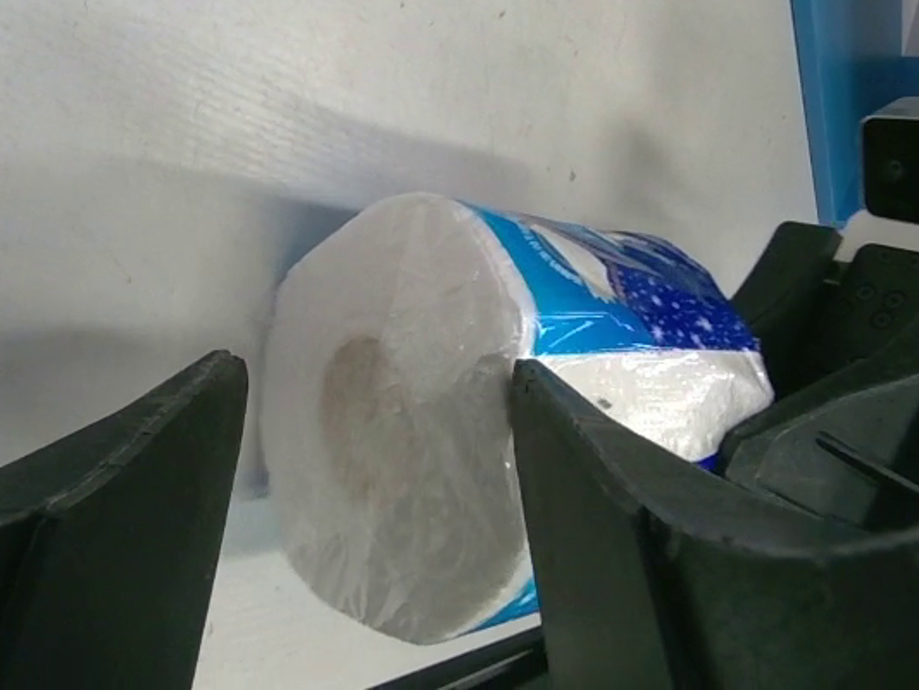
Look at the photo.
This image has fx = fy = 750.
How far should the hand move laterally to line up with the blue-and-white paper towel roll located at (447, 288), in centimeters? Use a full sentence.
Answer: Lining my fingers up with the blue-and-white paper towel roll located at (447, 288) takes a sideways move of 1.5 cm to the right.
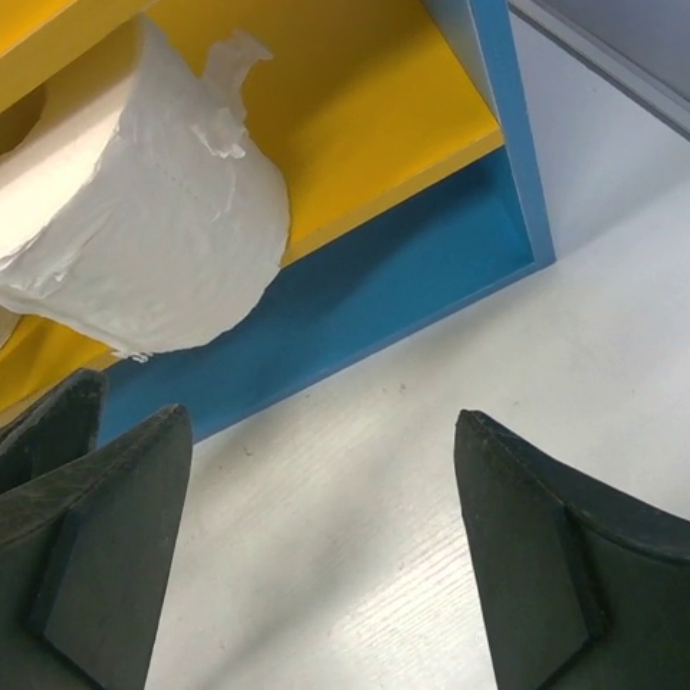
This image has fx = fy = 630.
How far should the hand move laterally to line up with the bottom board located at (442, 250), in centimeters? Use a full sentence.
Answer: Lining my fingers up with the bottom board located at (442, 250) takes a sideways move of 7.1 cm to the right.
